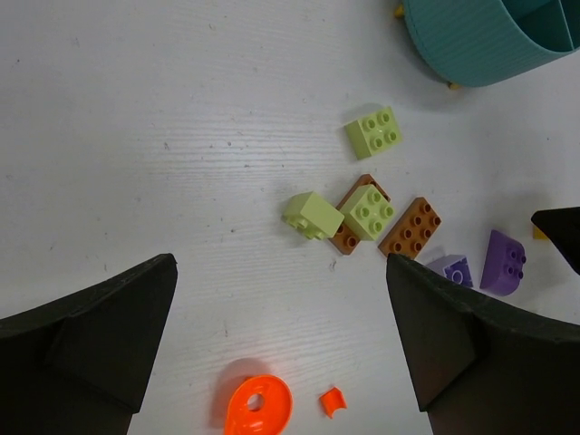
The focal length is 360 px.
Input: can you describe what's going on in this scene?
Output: a gripper with two dark fingers is hovering over a pale, wood-grained surface. toy building bricks are scattered around on the right side, with a teal container above them and some orange plastic pieces near the bottom.
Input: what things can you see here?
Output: there are green, brown and purple toy bricks, a teal container, an orange ring-shaped piece, a small orange piece and dark gripper fingers.
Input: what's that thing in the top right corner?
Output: a teal plastic bin
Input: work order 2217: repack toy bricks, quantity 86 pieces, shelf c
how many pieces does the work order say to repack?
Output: the work order says to repack 86 pieces.
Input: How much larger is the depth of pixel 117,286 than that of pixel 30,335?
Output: 35 mm
